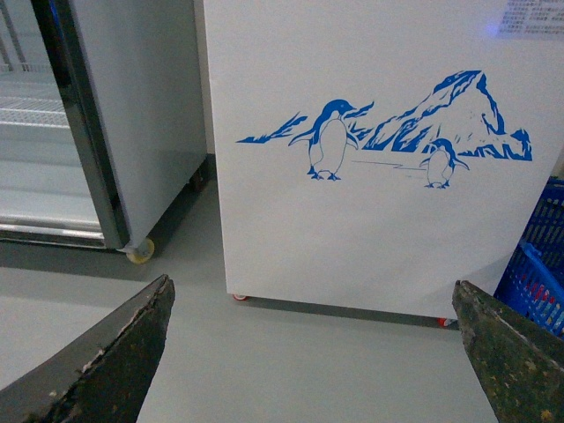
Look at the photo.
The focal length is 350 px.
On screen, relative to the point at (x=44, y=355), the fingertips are higher.
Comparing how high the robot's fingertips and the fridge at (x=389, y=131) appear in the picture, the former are lower.
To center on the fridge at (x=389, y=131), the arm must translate right.
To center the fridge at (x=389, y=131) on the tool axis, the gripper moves 14.5 centimeters to the right and 7.6 centimeters down.
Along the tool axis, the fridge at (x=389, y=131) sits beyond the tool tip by 41.6 centimeters.
